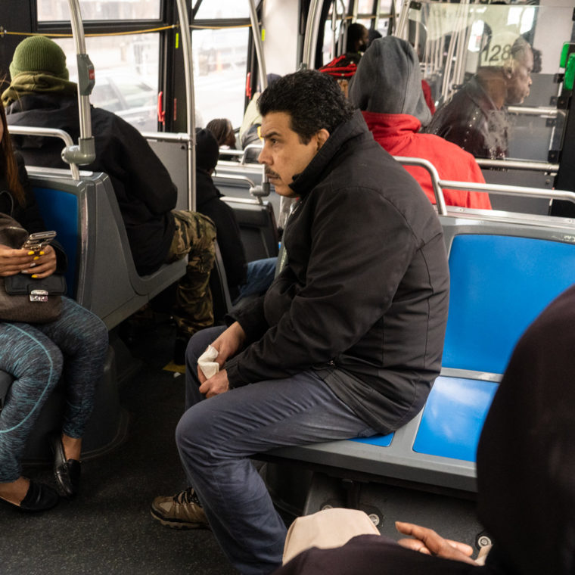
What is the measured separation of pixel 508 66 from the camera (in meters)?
4.57

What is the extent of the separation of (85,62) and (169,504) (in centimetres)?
162

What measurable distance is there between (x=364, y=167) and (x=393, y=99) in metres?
1.07

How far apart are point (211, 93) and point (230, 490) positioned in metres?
6.79

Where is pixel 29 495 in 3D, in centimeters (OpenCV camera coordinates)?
(-88, 71, 228)

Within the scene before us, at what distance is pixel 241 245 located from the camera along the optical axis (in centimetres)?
363

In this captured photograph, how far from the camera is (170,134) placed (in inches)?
143

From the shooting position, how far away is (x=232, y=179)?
4840mm

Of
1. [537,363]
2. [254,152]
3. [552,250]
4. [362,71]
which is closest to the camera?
[537,363]

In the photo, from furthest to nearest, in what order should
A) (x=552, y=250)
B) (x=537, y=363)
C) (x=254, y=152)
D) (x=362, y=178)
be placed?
(x=254, y=152), (x=552, y=250), (x=362, y=178), (x=537, y=363)

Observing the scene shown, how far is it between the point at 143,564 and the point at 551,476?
5.94ft

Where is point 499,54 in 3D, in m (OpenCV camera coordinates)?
(1.46, -1.60, 4.60)

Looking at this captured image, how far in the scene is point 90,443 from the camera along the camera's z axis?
267 centimetres

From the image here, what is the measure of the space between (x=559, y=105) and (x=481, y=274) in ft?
8.29

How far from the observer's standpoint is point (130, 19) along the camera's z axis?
5.93 metres

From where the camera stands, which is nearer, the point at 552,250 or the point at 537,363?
the point at 537,363

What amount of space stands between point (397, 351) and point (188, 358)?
2.53ft

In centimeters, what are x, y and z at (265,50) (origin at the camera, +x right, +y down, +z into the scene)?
(-31, -328, 926)

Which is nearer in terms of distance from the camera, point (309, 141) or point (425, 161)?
point (309, 141)

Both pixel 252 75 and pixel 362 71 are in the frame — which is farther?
pixel 252 75

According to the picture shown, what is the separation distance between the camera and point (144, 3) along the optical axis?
20.1ft

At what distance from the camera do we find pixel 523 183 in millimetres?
4375

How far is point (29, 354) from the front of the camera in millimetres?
2188
